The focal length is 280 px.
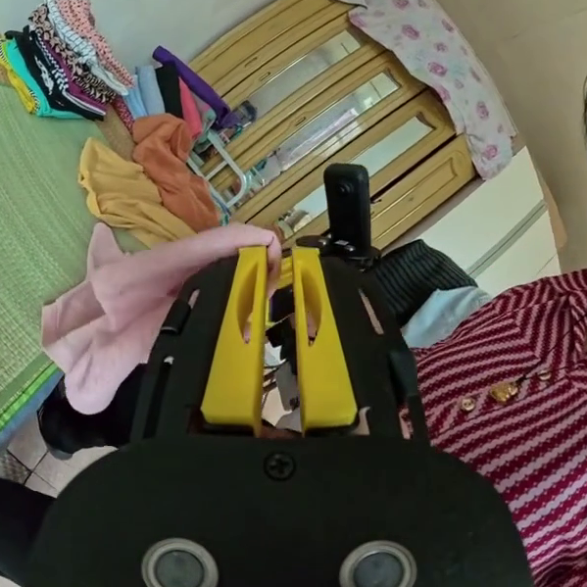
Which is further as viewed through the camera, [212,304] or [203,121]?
[203,121]

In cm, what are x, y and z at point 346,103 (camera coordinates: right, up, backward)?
(33.8, 114.4, -140.9)

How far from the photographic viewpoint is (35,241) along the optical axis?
338mm

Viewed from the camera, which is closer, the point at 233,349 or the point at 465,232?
the point at 233,349

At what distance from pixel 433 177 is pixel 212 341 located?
1867 mm

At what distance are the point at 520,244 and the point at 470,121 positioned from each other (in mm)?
1093

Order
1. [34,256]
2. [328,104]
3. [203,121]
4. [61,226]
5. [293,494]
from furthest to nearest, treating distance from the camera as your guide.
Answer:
[328,104], [203,121], [61,226], [34,256], [293,494]

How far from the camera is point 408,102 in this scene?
4.526 feet

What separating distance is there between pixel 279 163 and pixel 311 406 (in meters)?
1.700

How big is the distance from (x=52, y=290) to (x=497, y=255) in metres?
2.450

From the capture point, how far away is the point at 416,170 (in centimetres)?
148.8

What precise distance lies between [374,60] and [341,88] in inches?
12.11

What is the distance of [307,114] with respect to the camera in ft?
4.660

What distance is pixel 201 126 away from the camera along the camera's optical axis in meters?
1.132

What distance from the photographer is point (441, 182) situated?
1553mm

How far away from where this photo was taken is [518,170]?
146.6cm

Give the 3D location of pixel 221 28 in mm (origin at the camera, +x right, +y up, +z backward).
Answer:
(-421, 1568, -1124)

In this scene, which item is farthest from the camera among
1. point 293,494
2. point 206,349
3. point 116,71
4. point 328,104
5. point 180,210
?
point 328,104

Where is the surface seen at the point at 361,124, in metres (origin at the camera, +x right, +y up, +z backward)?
(0.426, 1.014, -1.453)

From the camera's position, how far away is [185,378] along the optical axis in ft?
0.233

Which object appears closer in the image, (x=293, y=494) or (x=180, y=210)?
(x=293, y=494)

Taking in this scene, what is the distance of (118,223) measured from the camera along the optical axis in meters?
0.580

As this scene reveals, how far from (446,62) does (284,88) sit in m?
1.056
